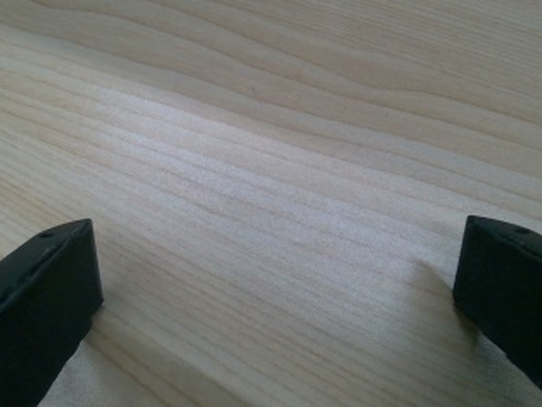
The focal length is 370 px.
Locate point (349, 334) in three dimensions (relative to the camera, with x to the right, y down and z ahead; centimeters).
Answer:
(2.1, 3.5, 10.1)

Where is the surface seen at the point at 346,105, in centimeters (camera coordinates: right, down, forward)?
(2.7, -3.5, 13.5)

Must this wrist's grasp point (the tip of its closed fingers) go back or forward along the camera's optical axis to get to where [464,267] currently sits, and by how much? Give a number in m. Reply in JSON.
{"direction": "back", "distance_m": 0.026}

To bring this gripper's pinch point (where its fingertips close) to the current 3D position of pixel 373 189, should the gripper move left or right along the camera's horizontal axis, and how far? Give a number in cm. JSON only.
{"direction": "right", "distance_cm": 3.2}

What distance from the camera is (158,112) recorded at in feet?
0.42

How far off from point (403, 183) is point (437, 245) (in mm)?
22

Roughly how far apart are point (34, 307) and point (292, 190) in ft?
0.26

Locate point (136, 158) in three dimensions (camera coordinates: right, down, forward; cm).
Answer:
(-4.5, -1.5, 12.0)

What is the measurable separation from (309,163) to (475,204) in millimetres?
53

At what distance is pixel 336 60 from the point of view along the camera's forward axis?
0.14 meters

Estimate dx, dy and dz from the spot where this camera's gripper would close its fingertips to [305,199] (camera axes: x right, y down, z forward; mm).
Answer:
(10, -8, 5)

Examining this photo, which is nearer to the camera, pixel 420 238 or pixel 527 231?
pixel 527 231

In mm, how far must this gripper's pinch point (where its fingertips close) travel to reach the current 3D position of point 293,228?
6

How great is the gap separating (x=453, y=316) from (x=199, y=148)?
9.1 cm

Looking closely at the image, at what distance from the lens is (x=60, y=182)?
0.12 metres

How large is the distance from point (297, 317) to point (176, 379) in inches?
1.39

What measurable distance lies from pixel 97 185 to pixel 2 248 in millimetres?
33

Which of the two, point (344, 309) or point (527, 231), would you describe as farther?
point (344, 309)

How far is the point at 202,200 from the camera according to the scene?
0.12 meters

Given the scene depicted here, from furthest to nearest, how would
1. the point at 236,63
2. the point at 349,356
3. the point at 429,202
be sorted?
the point at 236,63 > the point at 429,202 > the point at 349,356

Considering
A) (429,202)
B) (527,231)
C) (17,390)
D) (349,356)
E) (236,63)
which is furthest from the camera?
(236,63)

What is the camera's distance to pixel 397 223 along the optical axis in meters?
0.12

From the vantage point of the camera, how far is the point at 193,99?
0.434 feet

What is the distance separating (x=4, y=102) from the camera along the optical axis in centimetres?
12.7

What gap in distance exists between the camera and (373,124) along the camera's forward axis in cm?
13.2

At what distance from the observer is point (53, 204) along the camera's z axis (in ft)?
0.37
